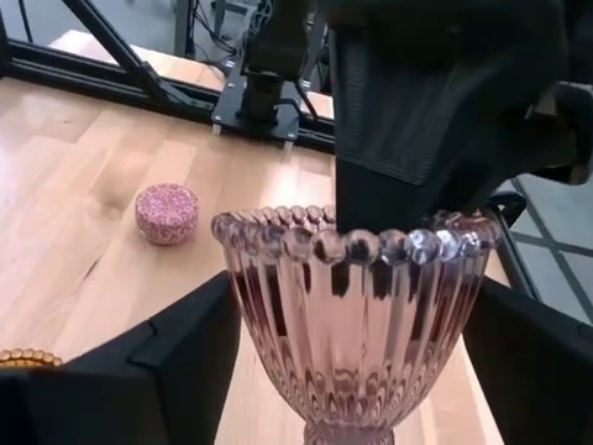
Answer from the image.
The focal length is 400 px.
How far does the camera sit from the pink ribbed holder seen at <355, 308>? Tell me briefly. It's 7.7 cm away.
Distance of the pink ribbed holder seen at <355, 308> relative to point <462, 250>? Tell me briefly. I'd say 2.5 cm.
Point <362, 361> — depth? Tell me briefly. Roughly 8.2 cm from the viewpoint.
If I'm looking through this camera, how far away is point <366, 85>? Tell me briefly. 10.5 cm or so.
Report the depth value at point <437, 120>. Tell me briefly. I'd say 9.5 cm.
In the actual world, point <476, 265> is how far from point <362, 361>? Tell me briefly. Estimated: 3.2 cm.
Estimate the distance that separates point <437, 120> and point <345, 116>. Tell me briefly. It comes to 2.6 cm.
